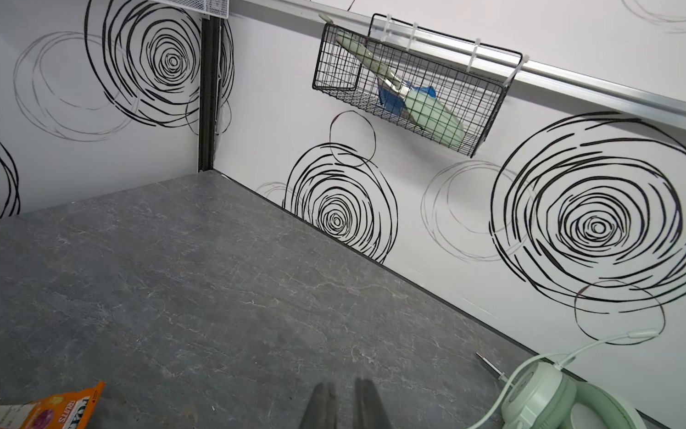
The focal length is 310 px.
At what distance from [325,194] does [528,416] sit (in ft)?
1.82

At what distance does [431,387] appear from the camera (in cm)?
45.3

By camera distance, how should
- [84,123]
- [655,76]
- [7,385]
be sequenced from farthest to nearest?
[84,123], [655,76], [7,385]

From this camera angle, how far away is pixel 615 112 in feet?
1.51

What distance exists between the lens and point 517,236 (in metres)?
0.57

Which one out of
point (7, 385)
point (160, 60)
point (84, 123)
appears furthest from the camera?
point (160, 60)

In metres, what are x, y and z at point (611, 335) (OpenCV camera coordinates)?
(0.473, 0.200, 0.537)

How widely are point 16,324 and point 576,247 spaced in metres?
0.82

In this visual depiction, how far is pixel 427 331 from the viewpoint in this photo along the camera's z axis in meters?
0.55

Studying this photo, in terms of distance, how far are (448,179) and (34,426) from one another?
25.08 inches

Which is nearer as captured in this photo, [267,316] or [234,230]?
[267,316]

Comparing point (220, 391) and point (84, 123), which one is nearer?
point (220, 391)

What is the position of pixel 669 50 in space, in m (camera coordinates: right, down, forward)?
(0.437, -0.206, 0.414)

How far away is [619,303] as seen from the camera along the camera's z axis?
52.1 cm

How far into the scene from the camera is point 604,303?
53.2 centimetres

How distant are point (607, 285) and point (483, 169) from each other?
27.5 cm

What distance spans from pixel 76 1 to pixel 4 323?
509mm

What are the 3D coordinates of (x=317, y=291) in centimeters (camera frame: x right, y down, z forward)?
(-4.6, 13.3, 56.4)

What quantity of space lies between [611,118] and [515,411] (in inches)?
16.65

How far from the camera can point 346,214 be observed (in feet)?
2.46

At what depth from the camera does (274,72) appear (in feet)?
2.45

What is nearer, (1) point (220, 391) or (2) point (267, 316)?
(1) point (220, 391)

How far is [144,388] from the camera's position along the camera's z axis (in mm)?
353
